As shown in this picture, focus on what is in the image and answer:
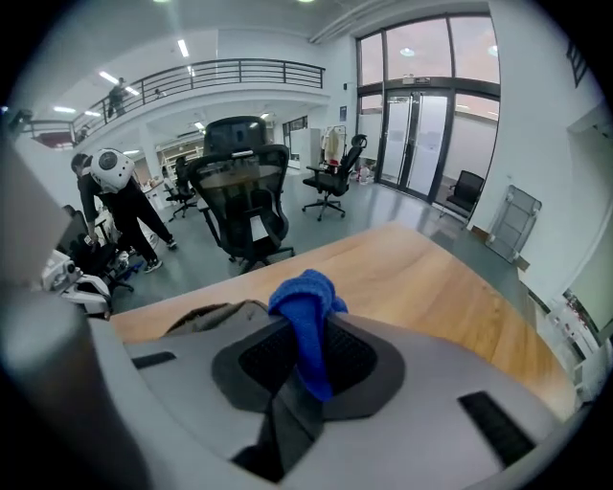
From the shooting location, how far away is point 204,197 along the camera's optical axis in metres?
0.629

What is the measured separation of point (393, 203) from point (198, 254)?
3.392 meters

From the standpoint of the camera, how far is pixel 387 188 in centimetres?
342.2

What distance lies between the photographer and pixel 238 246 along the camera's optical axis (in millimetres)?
872

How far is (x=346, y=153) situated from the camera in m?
3.870

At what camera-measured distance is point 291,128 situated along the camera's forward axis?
544.1 cm

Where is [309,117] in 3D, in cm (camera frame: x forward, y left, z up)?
(469.6, -10.7, 487.6)

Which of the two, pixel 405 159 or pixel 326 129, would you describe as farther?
pixel 326 129

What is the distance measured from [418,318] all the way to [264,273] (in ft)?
1.112

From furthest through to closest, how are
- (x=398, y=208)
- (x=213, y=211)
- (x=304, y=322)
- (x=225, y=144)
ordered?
(x=398, y=208) > (x=213, y=211) > (x=225, y=144) > (x=304, y=322)

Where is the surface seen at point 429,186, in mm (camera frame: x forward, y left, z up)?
(2539, -2722, 1211)

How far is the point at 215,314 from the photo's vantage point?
0.176m

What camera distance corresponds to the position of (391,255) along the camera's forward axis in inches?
14.38

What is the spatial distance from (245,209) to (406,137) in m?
3.896

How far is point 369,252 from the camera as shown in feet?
1.243

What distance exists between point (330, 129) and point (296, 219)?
377.8cm

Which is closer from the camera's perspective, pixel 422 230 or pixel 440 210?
pixel 422 230

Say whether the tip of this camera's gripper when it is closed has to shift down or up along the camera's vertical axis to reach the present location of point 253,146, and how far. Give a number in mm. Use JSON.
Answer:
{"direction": "up", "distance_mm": 482}

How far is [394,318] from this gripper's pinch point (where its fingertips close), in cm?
22.8

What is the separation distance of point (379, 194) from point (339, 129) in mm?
2561

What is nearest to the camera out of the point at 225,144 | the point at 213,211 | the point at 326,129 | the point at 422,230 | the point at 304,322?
the point at 304,322

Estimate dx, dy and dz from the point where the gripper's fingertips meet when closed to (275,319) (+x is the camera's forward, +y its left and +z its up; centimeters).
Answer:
(-2.0, 1.4, 0.2)

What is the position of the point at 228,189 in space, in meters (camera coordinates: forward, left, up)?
(0.682, 0.412, 0.265)

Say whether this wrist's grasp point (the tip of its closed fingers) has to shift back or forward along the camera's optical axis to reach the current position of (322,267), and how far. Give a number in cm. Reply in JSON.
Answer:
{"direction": "forward", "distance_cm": 23.3}

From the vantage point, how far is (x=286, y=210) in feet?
7.688

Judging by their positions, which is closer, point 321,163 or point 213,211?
point 213,211

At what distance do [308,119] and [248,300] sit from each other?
266.12 inches
